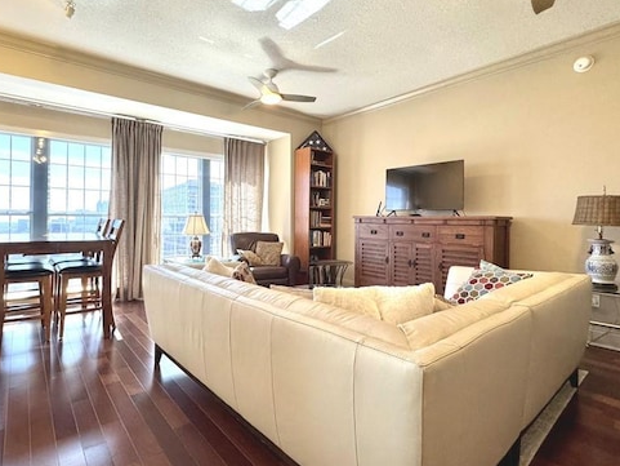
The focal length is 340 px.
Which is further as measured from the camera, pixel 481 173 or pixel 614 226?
pixel 481 173

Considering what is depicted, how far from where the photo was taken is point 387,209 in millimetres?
4631

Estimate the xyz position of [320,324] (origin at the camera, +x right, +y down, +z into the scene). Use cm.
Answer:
(3, 31, 121)

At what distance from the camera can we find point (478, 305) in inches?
56.7

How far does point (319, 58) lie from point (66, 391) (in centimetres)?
359

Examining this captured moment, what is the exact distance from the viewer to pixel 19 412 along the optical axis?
180cm

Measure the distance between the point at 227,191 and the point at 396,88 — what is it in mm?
2854

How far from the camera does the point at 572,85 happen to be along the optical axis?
3474 mm

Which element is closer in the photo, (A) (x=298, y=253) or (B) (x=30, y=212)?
(B) (x=30, y=212)

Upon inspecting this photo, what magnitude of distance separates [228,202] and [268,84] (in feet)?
7.35

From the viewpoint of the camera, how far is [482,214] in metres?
4.09

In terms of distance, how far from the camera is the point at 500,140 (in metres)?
3.94

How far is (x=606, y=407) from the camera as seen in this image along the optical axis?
2.33 metres

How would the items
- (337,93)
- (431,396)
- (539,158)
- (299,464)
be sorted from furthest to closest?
1. (337,93)
2. (539,158)
3. (299,464)
4. (431,396)

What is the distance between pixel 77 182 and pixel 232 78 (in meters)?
2.44

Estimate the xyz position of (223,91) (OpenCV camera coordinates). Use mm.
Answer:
(-1180, -1913, 4365)

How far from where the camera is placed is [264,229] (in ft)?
19.3

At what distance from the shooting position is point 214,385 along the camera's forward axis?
5.92 feet

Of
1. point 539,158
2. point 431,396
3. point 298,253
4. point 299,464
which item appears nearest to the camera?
point 431,396

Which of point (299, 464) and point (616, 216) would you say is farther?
point (616, 216)

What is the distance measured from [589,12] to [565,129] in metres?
0.99

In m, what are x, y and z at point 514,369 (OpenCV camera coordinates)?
(0.77, 0.52, 1.43)

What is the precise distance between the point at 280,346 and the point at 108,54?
361 cm
